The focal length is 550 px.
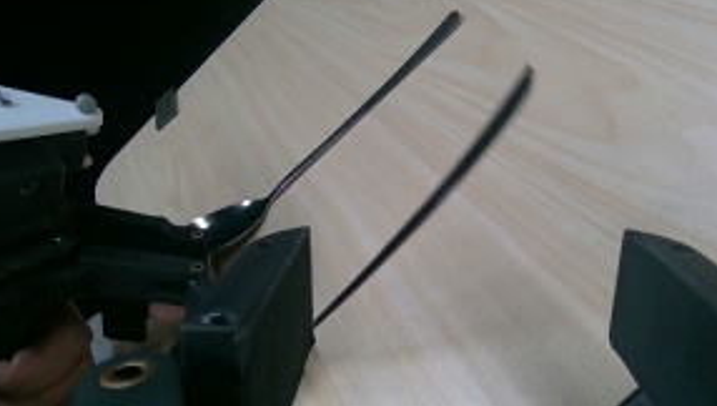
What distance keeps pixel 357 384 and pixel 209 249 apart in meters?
0.104

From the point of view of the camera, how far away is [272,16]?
0.419 metres

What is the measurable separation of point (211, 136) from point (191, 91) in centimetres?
8.4

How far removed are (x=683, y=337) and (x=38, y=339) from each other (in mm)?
243

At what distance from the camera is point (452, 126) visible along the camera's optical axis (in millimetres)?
230

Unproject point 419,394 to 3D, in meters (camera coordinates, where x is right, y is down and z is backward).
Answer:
(0.020, 0.061, -0.171)

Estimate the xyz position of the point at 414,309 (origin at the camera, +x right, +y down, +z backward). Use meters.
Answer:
(0.020, 0.038, -0.190)

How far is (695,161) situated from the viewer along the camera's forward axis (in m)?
0.154

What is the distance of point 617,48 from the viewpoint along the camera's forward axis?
196 mm

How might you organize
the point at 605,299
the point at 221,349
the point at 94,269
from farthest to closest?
the point at 94,269
the point at 605,299
the point at 221,349

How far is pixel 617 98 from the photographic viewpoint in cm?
18.4

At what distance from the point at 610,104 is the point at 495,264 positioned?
2.76 inches

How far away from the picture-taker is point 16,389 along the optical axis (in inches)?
9.04

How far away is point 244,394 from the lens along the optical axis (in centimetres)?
6.9

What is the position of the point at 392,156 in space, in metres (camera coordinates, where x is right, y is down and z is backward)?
(0.016, -0.020, -0.244)

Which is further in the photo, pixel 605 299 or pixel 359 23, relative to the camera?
pixel 359 23

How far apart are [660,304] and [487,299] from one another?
0.095 metres

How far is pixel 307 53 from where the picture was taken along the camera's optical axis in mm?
350

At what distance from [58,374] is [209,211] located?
0.112m

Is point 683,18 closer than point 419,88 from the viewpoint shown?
Yes

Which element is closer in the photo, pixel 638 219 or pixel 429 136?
pixel 638 219

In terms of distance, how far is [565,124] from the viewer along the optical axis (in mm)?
193

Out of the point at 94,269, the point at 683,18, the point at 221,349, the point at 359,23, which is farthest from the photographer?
the point at 359,23
